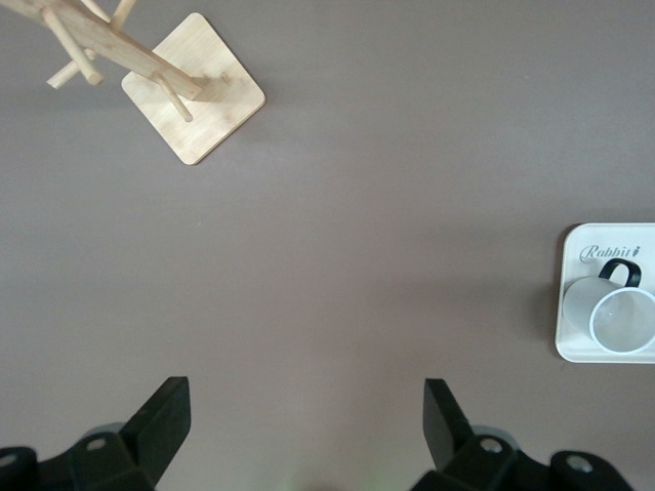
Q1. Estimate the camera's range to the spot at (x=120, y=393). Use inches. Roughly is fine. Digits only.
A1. 27

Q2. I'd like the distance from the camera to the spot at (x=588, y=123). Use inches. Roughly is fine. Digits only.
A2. 23

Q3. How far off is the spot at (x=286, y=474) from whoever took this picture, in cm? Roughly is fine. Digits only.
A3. 69

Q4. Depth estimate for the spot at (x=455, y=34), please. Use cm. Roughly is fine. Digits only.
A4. 56

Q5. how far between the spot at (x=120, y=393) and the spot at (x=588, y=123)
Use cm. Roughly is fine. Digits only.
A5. 86

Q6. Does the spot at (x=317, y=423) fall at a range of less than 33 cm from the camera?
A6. No

